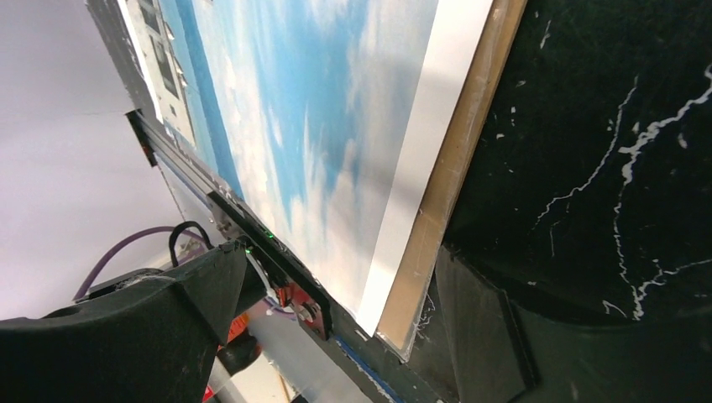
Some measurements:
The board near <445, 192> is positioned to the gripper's right.
